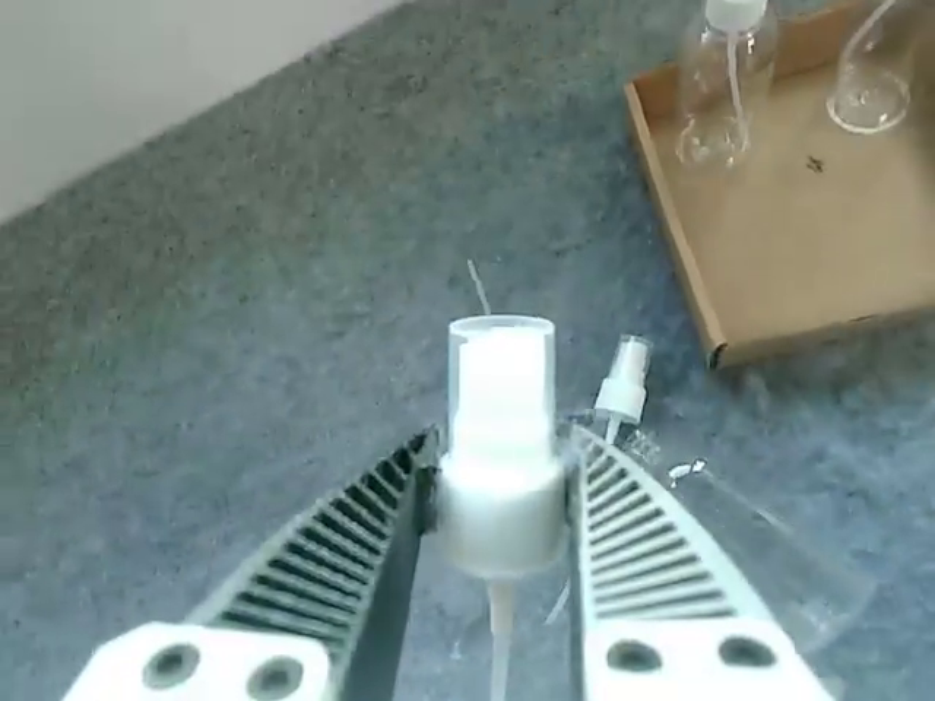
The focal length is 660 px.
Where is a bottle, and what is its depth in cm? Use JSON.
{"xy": [728, 50], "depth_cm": 27.5}
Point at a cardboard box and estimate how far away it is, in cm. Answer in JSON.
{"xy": [807, 247], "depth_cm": 32.9}
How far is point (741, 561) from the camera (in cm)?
30.3
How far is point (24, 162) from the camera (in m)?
0.464
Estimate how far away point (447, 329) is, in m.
0.373
